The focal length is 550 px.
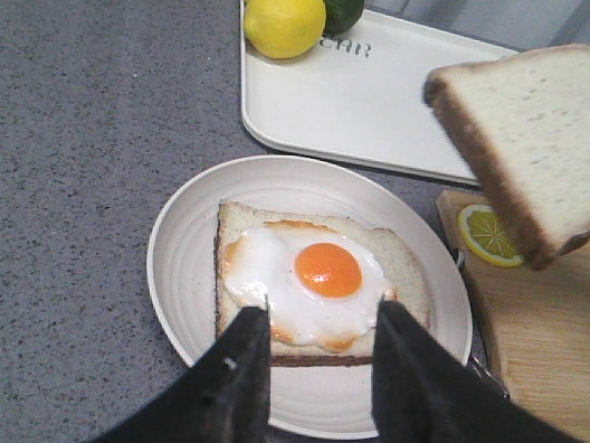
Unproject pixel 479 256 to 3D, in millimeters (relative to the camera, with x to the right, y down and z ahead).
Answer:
(132, 25, 387)

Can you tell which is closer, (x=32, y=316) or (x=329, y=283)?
(x=32, y=316)

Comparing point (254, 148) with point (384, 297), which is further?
point (254, 148)

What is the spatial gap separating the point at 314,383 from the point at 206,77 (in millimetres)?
277

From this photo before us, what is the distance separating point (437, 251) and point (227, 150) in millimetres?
171

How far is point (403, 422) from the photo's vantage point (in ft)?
0.299

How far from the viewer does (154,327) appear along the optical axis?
301 millimetres

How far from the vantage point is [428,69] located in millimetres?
587

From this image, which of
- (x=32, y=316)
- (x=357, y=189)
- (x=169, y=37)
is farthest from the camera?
(x=169, y=37)

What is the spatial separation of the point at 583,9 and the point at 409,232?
21.46 inches

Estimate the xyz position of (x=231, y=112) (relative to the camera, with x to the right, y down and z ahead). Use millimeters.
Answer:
(-51, -88, 444)

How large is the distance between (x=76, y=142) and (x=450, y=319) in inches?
10.63

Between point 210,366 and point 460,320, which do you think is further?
point 460,320

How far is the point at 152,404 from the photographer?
0.078m

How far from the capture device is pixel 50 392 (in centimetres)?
26.5

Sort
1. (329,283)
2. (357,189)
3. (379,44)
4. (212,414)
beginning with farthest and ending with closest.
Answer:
1. (379,44)
2. (357,189)
3. (329,283)
4. (212,414)

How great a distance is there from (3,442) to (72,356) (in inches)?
1.82

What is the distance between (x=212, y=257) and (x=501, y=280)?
199 mm

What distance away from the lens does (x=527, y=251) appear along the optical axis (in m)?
0.239

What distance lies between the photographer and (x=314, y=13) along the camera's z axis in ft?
1.591

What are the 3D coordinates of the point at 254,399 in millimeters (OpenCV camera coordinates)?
(-7, 30, 95)

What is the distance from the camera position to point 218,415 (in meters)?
0.076

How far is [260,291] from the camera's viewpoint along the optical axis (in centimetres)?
30.5
